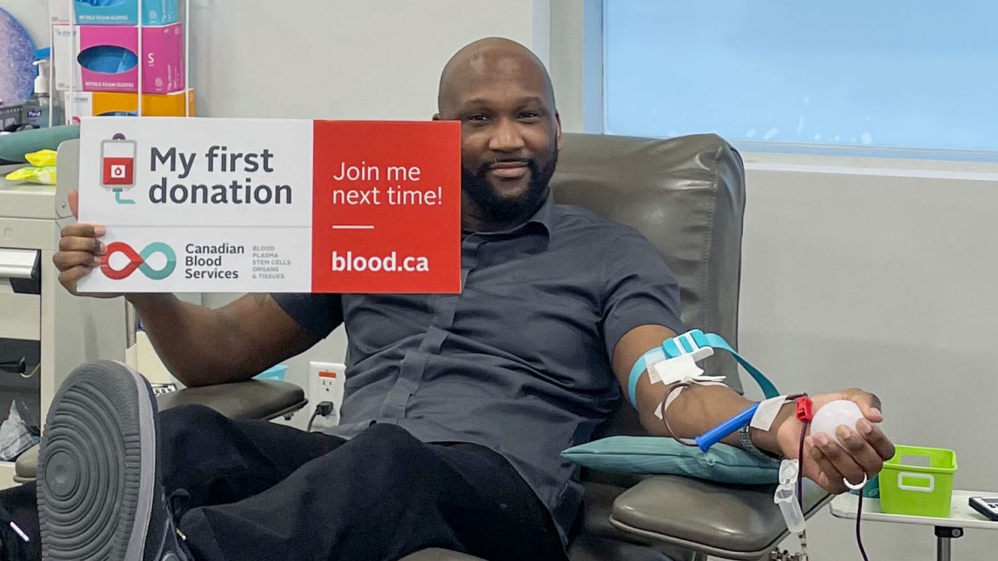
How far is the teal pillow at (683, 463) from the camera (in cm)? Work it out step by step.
Opposite edges: (565, 450), (779, 470)
True size ≈ 23.1 cm
Size in the image = √((779 - 565)² + (470 - 450)²) = 215 px
Focal length ≈ 1490 px
Depth = focal length · true size / size in the image = 1490 · 23.1 / 215 = 160.1 cm
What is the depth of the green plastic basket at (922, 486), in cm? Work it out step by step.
Opposite edges: (878, 481), (953, 481)
True size ≈ 9.9 cm
Size in the image = 953 - 878 = 75 px
Depth = focal length · true size / size in the image = 1490 · 9.9 / 75 = 196.7 cm
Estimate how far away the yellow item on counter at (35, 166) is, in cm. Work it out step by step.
Opposite edges: (5, 176), (55, 176)
True size ≈ 8.3 cm
Size in the image = 55 - 5 = 50 px
Depth = focal length · true size / size in the image = 1490 · 8.3 / 50 = 247.3 cm
